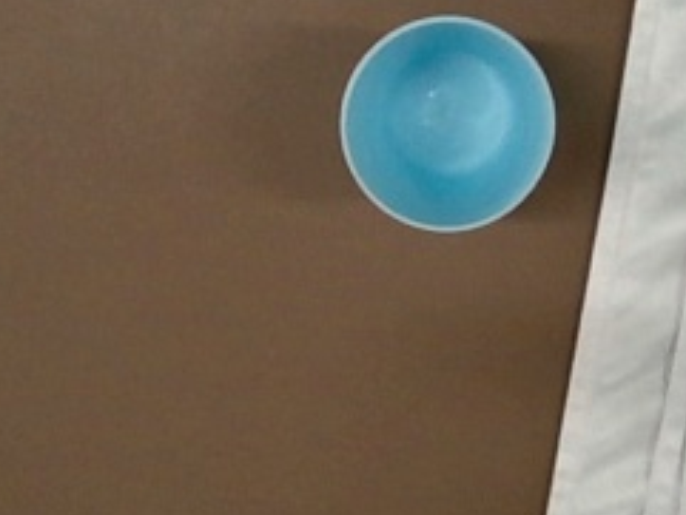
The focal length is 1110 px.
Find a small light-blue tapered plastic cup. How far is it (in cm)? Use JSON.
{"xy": [451, 101], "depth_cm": 47.1}
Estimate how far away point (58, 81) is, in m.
0.487
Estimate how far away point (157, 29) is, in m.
0.480
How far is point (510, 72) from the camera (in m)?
0.445
